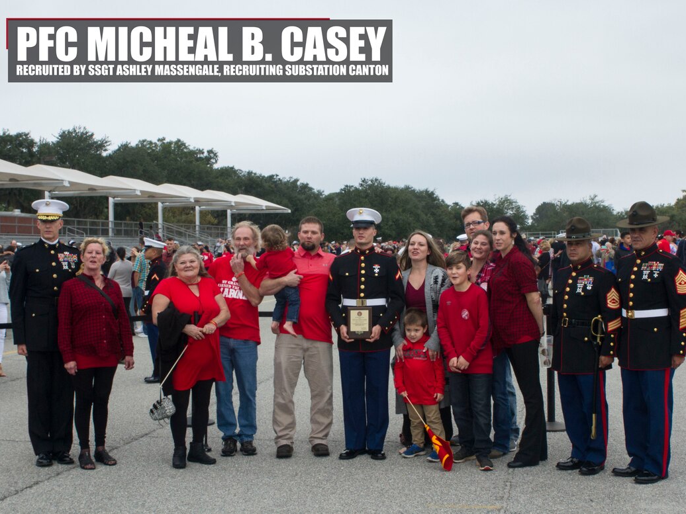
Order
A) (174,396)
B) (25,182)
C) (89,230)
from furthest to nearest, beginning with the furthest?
(89,230)
(25,182)
(174,396)

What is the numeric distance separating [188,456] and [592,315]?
3.48m

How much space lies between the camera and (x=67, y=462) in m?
5.91

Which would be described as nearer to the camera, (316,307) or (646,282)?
(646,282)

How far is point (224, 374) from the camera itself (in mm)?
6192

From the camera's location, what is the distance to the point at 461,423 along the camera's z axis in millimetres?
5879

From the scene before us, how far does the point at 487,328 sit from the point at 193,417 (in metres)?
2.55

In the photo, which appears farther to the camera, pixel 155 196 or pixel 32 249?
pixel 155 196

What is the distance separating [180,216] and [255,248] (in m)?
56.3

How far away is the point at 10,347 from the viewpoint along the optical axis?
12997mm

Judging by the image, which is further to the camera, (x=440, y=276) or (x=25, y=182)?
(x=25, y=182)

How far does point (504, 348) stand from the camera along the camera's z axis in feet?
19.1

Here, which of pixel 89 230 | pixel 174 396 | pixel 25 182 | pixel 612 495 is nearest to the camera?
pixel 612 495

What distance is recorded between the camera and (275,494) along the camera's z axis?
5.09 m

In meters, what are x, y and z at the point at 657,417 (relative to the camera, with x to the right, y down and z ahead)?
(2.33, 1.19, 5.24)

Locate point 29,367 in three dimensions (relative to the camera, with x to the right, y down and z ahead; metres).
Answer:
(-2.64, 0.93, 6.01)

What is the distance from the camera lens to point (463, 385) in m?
5.89

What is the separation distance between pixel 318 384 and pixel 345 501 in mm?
1458

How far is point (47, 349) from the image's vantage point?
5.93 m

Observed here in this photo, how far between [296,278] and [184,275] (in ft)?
3.09

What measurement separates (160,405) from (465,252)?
2.78 m

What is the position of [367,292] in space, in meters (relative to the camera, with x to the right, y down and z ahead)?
(0.21, 0.30, 6.05)

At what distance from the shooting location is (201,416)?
5.94m
